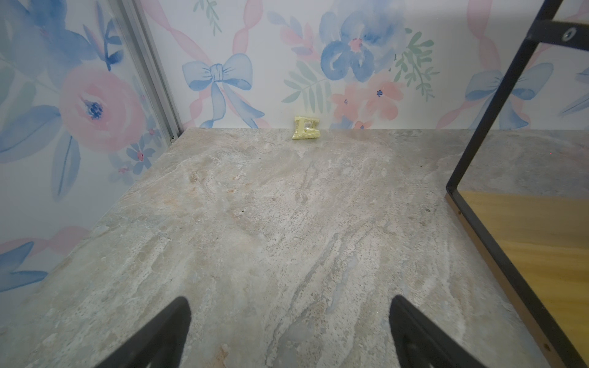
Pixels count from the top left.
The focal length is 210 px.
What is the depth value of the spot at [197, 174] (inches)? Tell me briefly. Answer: Depth: 12.9 in.
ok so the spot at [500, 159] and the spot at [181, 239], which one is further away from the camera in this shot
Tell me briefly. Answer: Probably the spot at [500, 159].
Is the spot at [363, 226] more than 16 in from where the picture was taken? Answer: no
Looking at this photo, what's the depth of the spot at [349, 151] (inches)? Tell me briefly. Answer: About 14.5 in.
